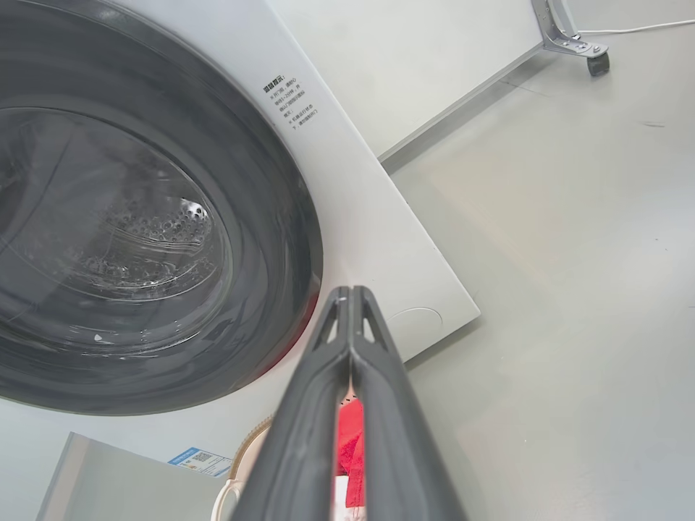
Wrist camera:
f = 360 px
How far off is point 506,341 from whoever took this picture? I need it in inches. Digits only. 21.4
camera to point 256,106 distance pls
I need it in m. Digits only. 0.349
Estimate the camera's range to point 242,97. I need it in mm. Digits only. 325
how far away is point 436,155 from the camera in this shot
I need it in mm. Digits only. 1061
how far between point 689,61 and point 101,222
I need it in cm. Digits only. 107.1
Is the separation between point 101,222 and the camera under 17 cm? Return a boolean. False
